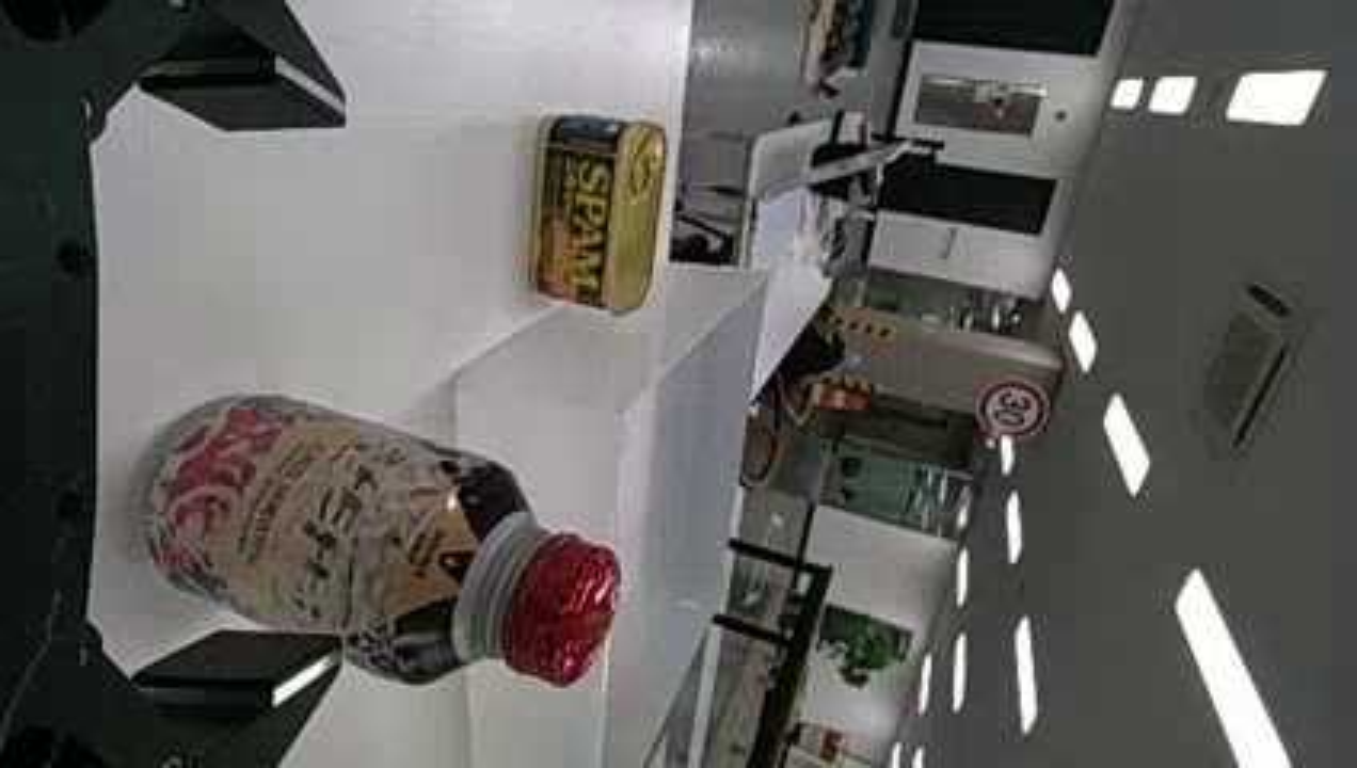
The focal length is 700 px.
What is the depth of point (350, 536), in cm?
17.6
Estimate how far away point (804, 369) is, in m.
2.21
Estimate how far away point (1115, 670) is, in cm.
438.7
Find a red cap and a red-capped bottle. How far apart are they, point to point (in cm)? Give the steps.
Red cap: pixel (561, 609), depth: about 17.5 cm
Red-capped bottle: pixel (350, 532), depth: about 17.6 cm
Offset in the image plane: about 5.8 cm
Depth offset = 17.6 - 17.5 = 0.1 cm
Total distance = sqrt(offset in the image plane^2 + depth offset^2) = sqrt(5.8^2 + 0.1^2) = 5.8 cm
